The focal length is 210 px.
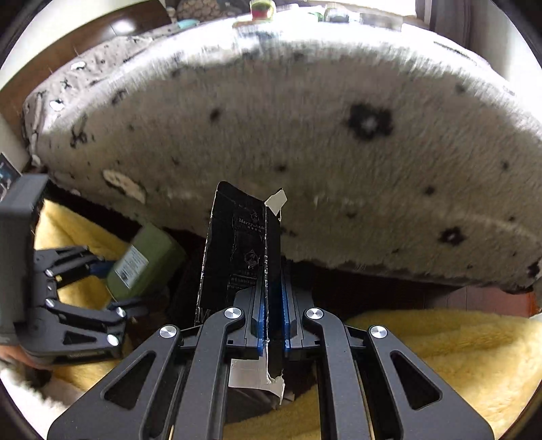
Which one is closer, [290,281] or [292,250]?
[290,281]

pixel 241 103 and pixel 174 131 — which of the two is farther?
pixel 174 131

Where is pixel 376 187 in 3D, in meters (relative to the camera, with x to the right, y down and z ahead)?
(0.071, -0.024, 0.127)

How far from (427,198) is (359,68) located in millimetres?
97

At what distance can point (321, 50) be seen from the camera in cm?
9.5

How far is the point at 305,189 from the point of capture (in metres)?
0.151

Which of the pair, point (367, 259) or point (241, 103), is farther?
point (367, 259)

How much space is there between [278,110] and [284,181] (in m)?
0.054

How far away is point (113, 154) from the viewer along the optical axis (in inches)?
7.34

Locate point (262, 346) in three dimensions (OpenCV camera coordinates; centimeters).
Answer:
(-0.3, 4.3, 6.4)

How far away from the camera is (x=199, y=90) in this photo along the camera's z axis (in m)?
0.123

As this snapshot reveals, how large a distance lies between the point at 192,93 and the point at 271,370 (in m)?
0.182

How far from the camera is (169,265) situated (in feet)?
0.532

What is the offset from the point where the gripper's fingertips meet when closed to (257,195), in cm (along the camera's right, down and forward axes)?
(-1.2, -5.9, 4.6)

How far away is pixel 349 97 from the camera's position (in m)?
0.098

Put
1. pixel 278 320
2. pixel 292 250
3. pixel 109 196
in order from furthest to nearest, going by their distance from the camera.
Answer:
pixel 109 196, pixel 292 250, pixel 278 320

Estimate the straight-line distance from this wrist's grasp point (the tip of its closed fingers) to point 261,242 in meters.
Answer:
0.025

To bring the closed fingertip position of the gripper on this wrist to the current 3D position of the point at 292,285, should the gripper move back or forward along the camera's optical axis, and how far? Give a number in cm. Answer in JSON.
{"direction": "back", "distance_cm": 3.0}

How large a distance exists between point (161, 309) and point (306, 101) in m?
0.192

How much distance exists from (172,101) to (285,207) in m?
0.130

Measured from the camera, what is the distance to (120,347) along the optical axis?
9.1cm

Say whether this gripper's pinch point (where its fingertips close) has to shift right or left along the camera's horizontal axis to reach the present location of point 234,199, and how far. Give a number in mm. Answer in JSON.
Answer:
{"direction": "left", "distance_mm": 25}

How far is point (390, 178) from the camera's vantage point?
11.8 cm

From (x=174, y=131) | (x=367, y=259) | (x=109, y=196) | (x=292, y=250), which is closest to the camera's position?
(x=174, y=131)

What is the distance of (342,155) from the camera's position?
0.120 m

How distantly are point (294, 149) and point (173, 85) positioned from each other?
0.113m

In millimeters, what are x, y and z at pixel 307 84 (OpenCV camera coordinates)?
(22, -82, 103)
